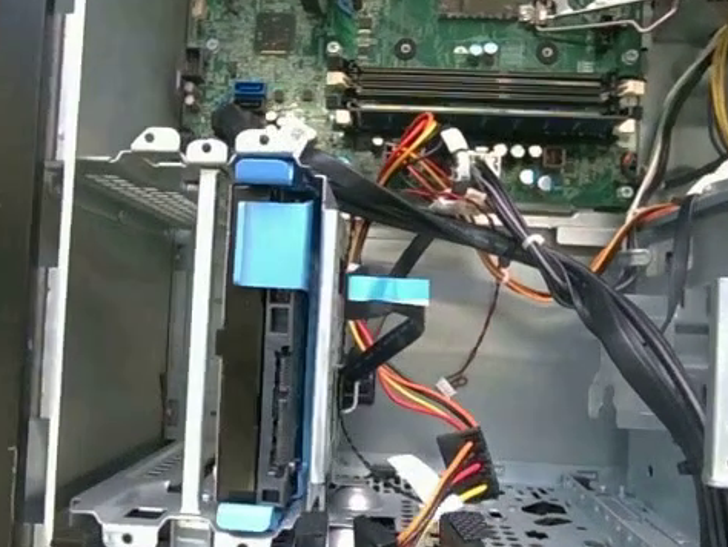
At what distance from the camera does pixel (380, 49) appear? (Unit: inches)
13.1 in.
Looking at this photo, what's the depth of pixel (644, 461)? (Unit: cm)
29.8 cm.
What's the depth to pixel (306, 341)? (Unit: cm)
19.7 cm.
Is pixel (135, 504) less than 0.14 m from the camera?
No.
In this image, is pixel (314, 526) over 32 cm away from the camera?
No.
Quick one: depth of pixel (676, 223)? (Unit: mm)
253 mm.
